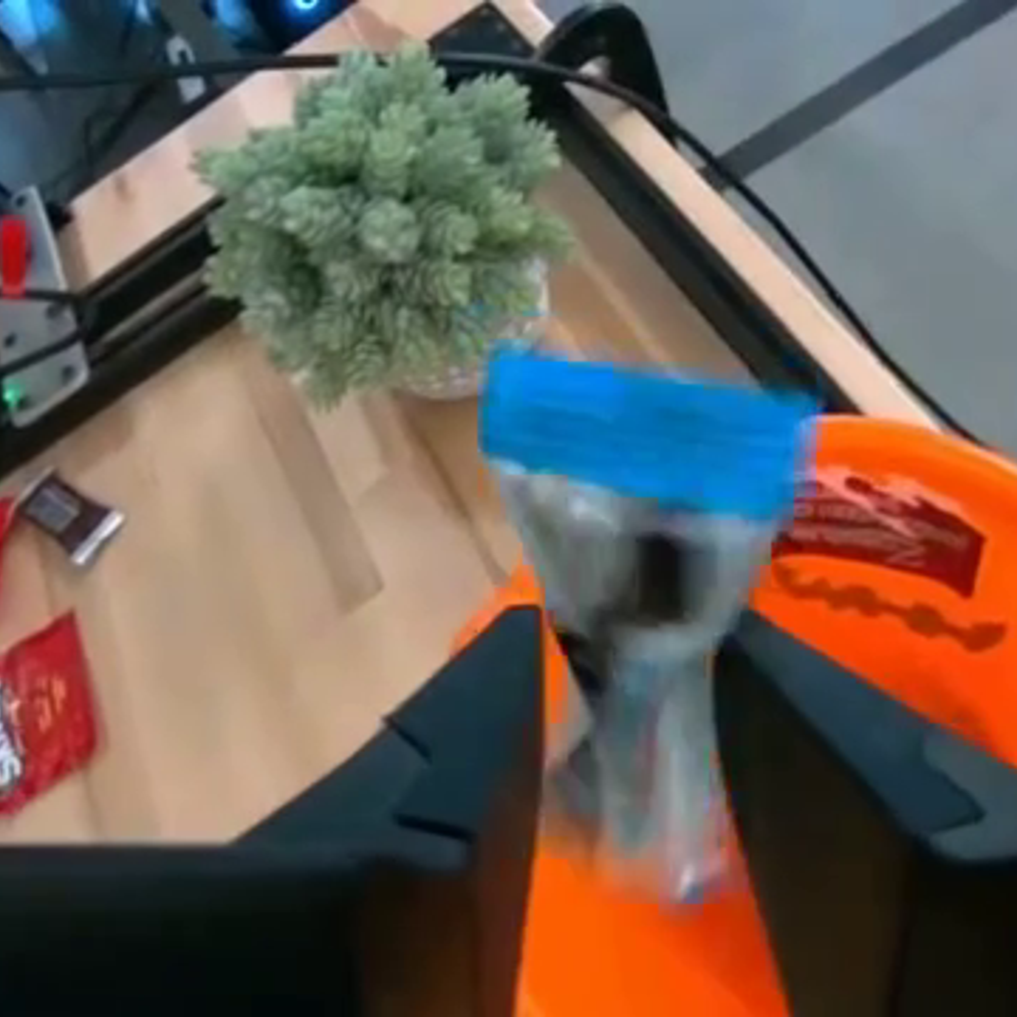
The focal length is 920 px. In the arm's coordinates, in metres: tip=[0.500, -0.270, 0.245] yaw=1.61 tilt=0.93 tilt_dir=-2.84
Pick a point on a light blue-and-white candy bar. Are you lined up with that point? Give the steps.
Light blue-and-white candy bar: pixel (634, 614)
Going straight down, the gripper lands at: (651, 658)
Offset right in the image ≈ 0.001 m
Offset up in the image ≈ 0.001 m
Image right, in the arm's axes = (cos(yaw), sin(yaw)) = (cos(1.61), sin(1.61)) = (-0.039, 0.999)
Image up, in the arm's axes = (-sin(yaw), cos(yaw)) = (-0.999, -0.039)
Move = offset right × image right + offset up × image up = 0.001 × (-0.039, 0.999) + 0.001 × (-0.999, -0.039) = (-0.001, 0.001) m
Target = tip + move = (0.500, -0.270) + (-0.001, 0.001) = (0.499, -0.269) m
Distance to move = √((-0.001)² + 0.001²) = 0.001 m
Lined up (within 0.02 m)? 0.001 < 0.02, so yes
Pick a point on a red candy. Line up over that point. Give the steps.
Red candy: pixel (26, 716)
Going straight down, the gripper lands at: (651, 658)
Offset right in the image ≈ -0.357 m
Offset up in the image ≈ 0.092 m, after correcting for the viewing angle (in raw pixels, the point is below the landing spot)
Image right, in the arm's axes = (cos(yaw), sin(yaw)) = (cos(1.61), sin(1.61)) = (-0.039, 0.999)
Image up, in the arm's axes = (-sin(yaw), cos(yaw)) = (-0.999, -0.039)
Move = offset right × image right + offset up × image up = -0.357 × (-0.039, 0.999) + 0.092 × (-0.999, -0.039) = (-0.078, -0.360) m
Target = tip + move = (0.500, -0.270) + (-0.078, -0.360) = (0.422, -0.630) m
Distance to move = √((-0.078)² + (-0.360)²) = 0.368 m
Lined up before the move (within 0.02 m)? 0.368 ≥ 0.02, so no
